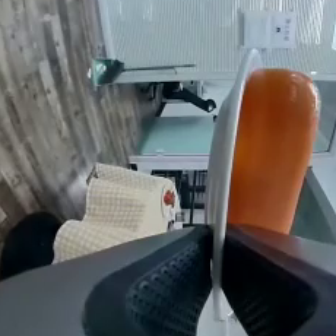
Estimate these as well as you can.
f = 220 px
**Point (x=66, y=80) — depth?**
Close to 4 feet.

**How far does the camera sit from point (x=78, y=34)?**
I'd say 4 feet.

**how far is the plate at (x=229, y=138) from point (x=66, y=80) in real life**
Somewhere around 5 feet.

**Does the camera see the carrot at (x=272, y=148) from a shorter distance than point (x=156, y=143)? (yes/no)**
Yes

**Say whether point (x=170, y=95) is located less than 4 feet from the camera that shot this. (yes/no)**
No

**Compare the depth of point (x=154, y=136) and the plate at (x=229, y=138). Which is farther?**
Looks like point (x=154, y=136).

